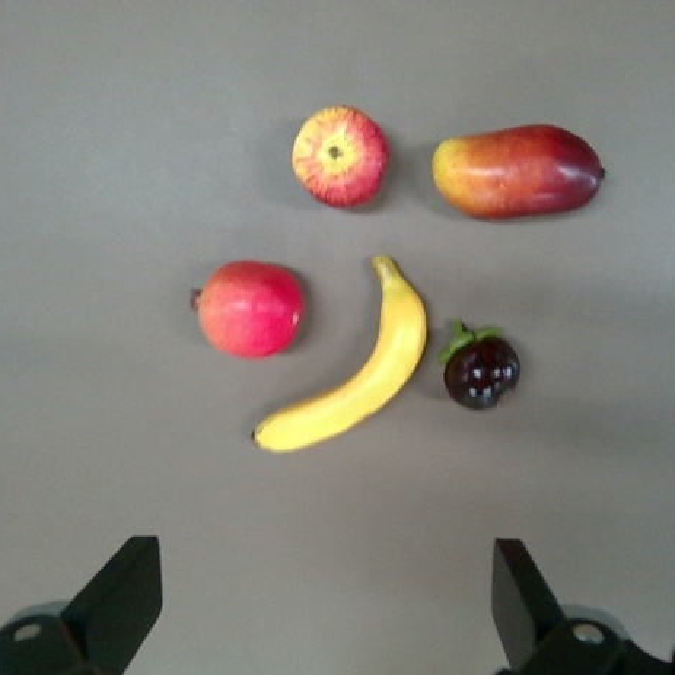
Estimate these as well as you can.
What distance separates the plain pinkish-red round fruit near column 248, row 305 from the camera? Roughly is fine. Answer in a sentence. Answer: From the lens, the plain pinkish-red round fruit near column 248, row 305 is about 41 centimeters away.
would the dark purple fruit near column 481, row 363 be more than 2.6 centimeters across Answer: yes
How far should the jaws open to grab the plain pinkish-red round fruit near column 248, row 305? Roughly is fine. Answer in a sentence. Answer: The estimated width of the plain pinkish-red round fruit near column 248, row 305 is 8 centimeters.
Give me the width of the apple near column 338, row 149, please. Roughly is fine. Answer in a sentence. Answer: Edge to edge, the apple near column 338, row 149 spans 7 centimeters.
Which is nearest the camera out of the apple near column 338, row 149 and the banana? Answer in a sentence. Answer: Of the apple near column 338, row 149 and the banana, the lower depth value goes to the apple.
